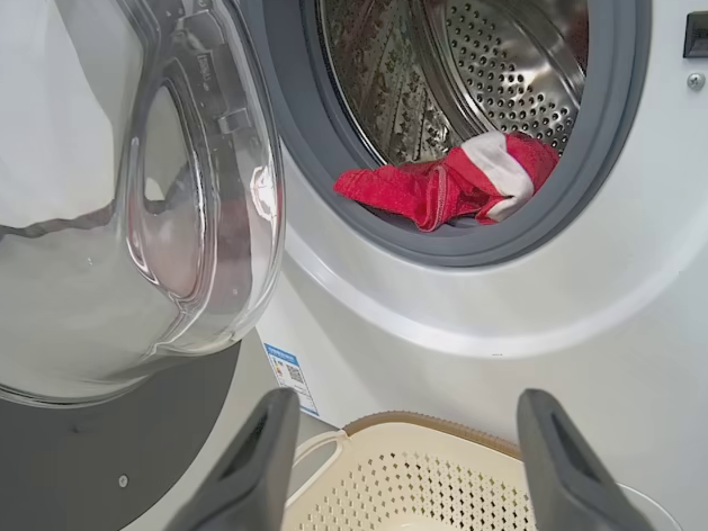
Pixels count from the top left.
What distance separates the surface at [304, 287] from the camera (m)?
0.610 meters

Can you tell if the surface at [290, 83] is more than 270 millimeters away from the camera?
yes

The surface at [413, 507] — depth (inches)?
23.3 inches

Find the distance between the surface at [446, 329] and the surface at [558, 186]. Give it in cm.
18.4 centimeters

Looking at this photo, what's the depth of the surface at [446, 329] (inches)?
20.2 inches

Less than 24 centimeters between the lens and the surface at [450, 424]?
no

